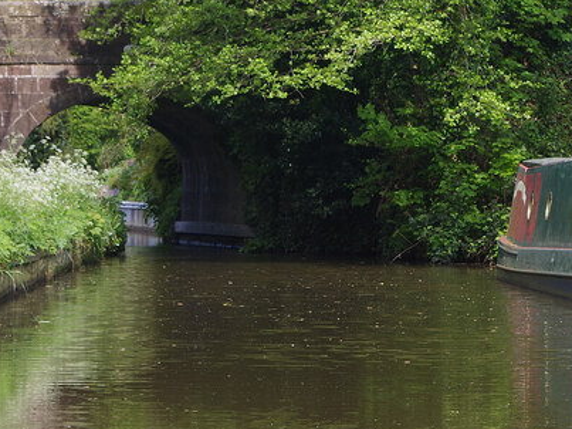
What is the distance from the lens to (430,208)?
2851cm

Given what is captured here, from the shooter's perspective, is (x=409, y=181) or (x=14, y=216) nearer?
(x=14, y=216)

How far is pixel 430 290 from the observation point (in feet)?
69.6

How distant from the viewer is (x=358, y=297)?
1966 centimetres

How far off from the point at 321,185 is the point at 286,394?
2108 cm

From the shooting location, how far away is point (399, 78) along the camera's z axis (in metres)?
27.4

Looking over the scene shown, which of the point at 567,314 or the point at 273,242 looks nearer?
the point at 567,314

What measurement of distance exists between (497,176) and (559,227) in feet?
21.6

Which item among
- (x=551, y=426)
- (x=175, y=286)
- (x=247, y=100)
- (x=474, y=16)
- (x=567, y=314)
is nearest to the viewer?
(x=551, y=426)

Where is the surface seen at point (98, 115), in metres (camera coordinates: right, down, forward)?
(-4.68, -2.49, 41.13)

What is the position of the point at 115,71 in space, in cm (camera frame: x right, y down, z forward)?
(-286, -241, 2754)

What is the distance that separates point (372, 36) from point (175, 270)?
4.83 m

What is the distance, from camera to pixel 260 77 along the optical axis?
25.8 meters

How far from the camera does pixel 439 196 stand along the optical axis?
2830 centimetres

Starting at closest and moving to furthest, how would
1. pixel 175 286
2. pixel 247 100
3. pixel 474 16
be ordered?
pixel 175 286 < pixel 474 16 < pixel 247 100

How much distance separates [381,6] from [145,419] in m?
16.6

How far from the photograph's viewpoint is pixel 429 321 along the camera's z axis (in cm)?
1648

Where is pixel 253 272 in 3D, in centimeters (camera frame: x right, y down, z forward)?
(-50, 89, 2528)

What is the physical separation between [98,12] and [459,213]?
25.7 feet

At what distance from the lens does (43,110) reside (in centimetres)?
3123

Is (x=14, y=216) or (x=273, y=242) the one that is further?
(x=273, y=242)

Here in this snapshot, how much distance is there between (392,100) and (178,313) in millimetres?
12011

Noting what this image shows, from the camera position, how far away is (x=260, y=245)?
33.2 metres
